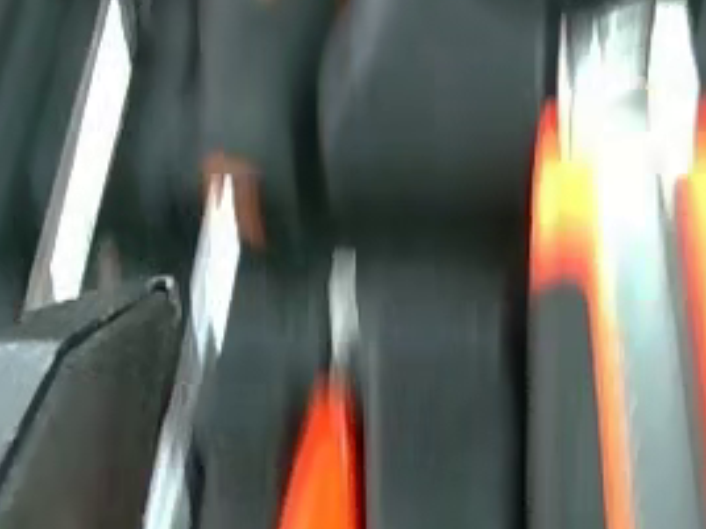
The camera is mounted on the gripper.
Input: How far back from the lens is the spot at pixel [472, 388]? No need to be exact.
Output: I'd say 14 centimetres.
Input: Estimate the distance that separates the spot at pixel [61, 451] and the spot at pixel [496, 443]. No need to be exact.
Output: approx 7 centimetres
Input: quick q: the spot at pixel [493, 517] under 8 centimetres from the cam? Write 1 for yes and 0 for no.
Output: 0
